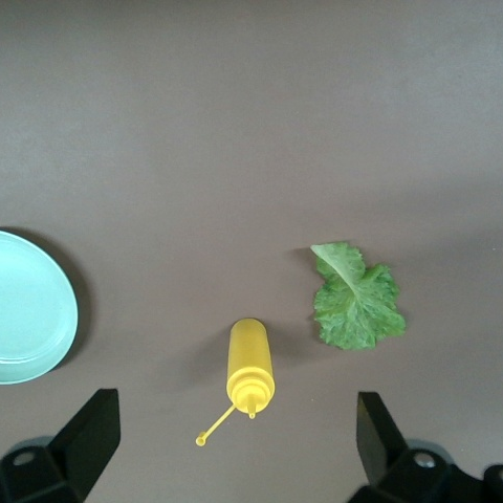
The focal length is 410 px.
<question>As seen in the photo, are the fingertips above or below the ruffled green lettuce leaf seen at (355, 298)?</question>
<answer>below</answer>
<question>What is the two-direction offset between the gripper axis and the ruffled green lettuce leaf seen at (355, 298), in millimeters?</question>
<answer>124 millimeters right / 37 millimeters down</answer>
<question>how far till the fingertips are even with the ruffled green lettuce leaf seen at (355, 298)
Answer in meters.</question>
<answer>0.346 meters</answer>
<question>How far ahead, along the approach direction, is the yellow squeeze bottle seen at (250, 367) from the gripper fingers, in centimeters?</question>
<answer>23.1 centimeters</answer>
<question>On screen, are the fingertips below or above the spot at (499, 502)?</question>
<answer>above</answer>
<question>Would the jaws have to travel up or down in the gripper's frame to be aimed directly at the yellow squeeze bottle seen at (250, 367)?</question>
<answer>down</answer>
